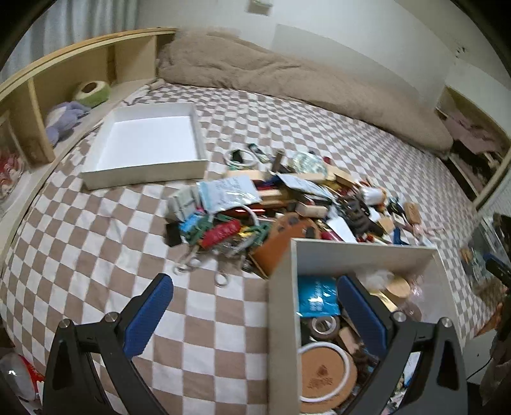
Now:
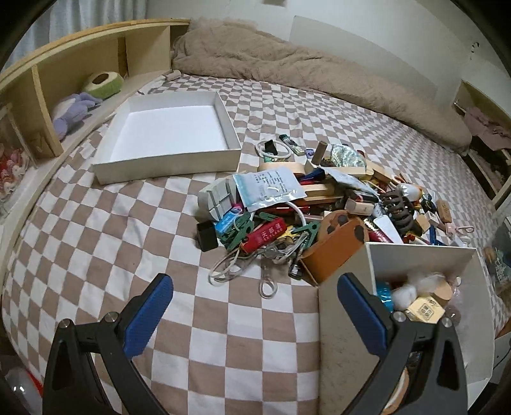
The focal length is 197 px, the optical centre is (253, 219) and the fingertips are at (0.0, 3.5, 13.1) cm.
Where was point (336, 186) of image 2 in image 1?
[290, 191]
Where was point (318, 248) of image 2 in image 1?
[267, 245]
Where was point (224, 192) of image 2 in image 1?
[189, 197]
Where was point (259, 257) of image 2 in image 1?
[216, 252]
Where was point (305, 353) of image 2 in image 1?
[253, 336]
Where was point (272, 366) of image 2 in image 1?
[223, 345]
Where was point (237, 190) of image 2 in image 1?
[200, 196]
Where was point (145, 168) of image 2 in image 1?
[126, 176]
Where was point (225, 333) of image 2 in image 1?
[184, 314]
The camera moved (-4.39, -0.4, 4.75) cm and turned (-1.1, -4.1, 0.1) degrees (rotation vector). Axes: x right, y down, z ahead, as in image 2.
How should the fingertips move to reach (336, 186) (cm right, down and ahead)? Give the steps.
In image 1: (290, 191)
Lens distortion: too large to triangulate
Estimated depth ≈ 30.3 cm
Right of the camera ≈ 13.8 cm
Down from the camera ≈ -5.3 cm
Offset = (right, down, depth) − fingertips = (13.8, -5.3, 30.3) − (0.0, 3.5, 13.1) = (13.8, -8.8, 17.2) cm
Would the fingertips close on that exact spot? no
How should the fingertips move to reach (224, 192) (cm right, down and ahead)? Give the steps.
In image 1: (189, 197)
Lens distortion: too large to triangulate
Estimated depth ≈ 28.2 cm
Right of the camera = (x − centre x) × depth / focal length = (224 − 253) × 28.2 / 197 = -4.2 cm
Down from the camera = (y − centre y) × depth / focal length = (192 − 219) × 28.2 / 197 = -3.9 cm
Offset = (right, down, depth) − fingertips = (-4.2, -3.9, 28.2) − (0.0, 3.5, 13.1) = (-4.2, -7.4, 15.1) cm
Would the fingertips close on that exact spot? no
